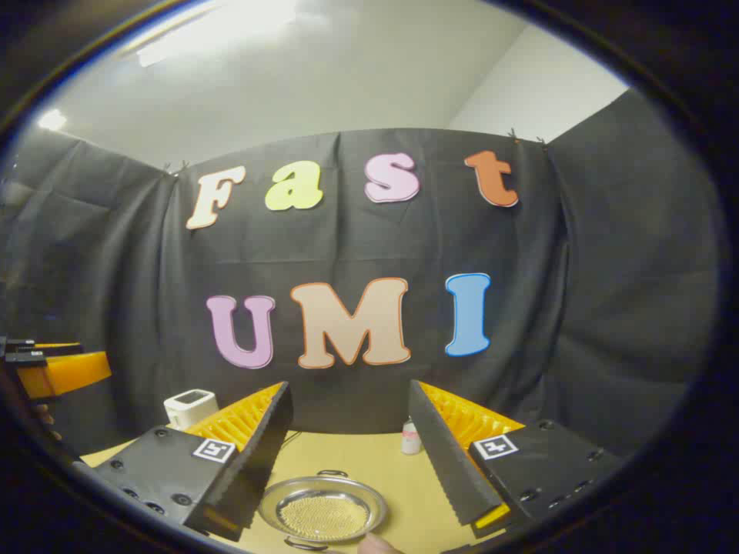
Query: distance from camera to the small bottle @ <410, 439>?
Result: About 57.6 centimeters
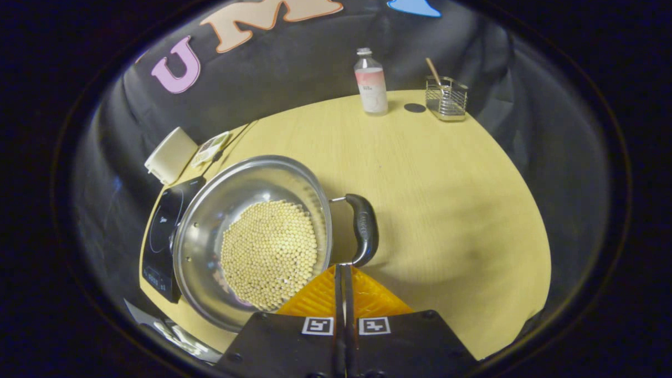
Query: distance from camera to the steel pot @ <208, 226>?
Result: About 25.9 centimeters
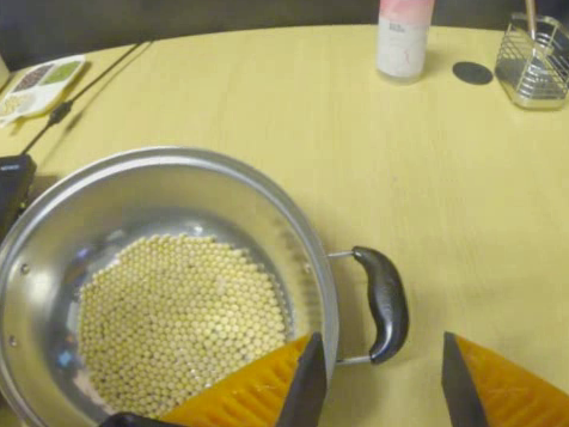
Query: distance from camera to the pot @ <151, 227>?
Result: About 32.3 centimeters
